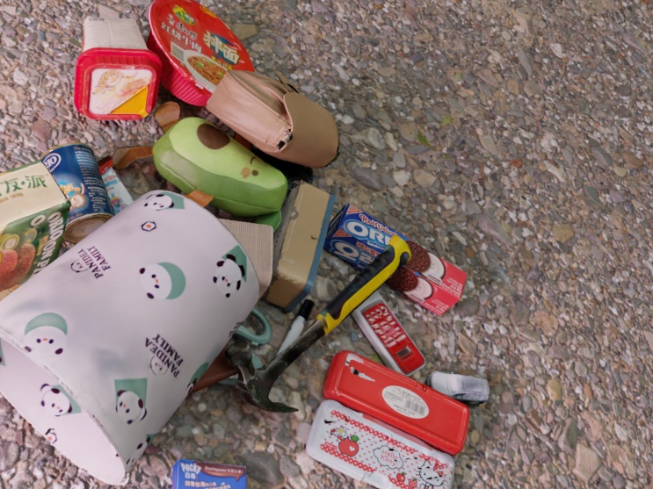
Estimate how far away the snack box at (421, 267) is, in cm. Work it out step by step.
Endpoints: (331, 222), (461, 298)
Real size ≈ 21.7 cm
Apparent size = sqrt((461 - 331)^2 + (298 - 222)^2) = 151 px
Focal length ≈ 810 px
Depth = focal length * real size / apparent size = 810 * 21.7 / 151 = 116.4 cm
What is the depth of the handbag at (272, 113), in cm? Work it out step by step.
Endpoints: (219, 81), (335, 158)
Real size ≈ 19.2 cm
Apparent size = sqrt((335 - 219)^2 + (158 - 81)^2) = 139 px
Depth = focal length * real size / apparent size = 810 * 19.2 / 139 = 111.9 cm
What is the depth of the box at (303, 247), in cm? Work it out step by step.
Endpoints: (313, 185), (281, 309)
Real size ≈ 17.5 cm
Apparent size = sqrt((313 - 281)^2 + (309 - 185)^2) = 128 px
Depth = focal length * real size / apparent size = 810 * 17.5 / 128 = 110.7 cm
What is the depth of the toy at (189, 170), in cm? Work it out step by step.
Endpoints: (114, 152), (278, 220)
Real size ≈ 24.4 cm
Apparent size = sqrt((278 - 114)^2 + (220 - 152)^2) = 178 px
Depth = focal length * real size / apparent size = 810 * 24.4 / 178 = 111.0 cm
